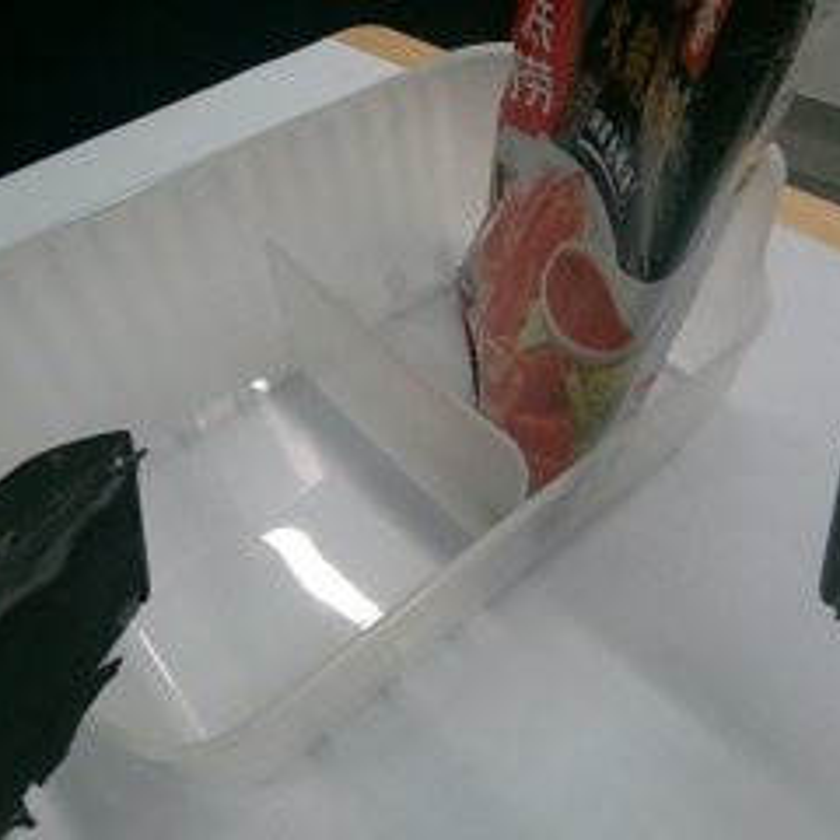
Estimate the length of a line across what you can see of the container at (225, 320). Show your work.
Real size ~ 16.1 cm
Edge pixels: (217, 156), (530, 565)
Size in pixels = sqrt((530 - 217)**2 + (565 - 156)**2) = 515 px
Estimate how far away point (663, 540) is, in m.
0.242
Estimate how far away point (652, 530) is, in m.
0.244
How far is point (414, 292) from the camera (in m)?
0.321
